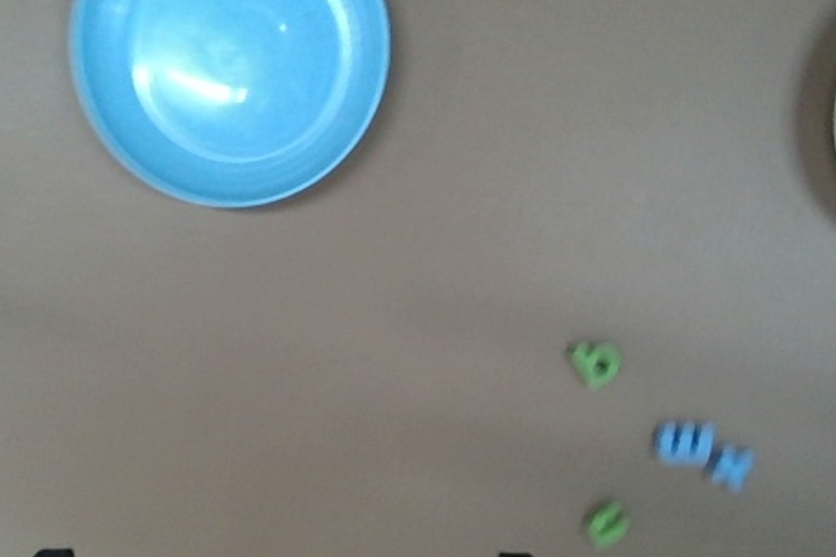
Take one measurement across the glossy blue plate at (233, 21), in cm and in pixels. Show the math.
Actual size ≈ 19.9 cm
Edge pixels: (72, 41), (389, 41)
Apparent size = 389 - 72 = 317 px
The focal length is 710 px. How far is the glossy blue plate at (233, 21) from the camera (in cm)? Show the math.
Distance = focal length × actual size / apparent size = 710 × 19.9 / 317 = 44.6 cm
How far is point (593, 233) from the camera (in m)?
0.488
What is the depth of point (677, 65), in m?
0.467
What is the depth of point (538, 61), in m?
0.468
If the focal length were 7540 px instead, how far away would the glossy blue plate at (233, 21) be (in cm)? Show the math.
Distance = focal length × actual size / apparent size = 7540 × 19.9 / 317 = 473.3 cm
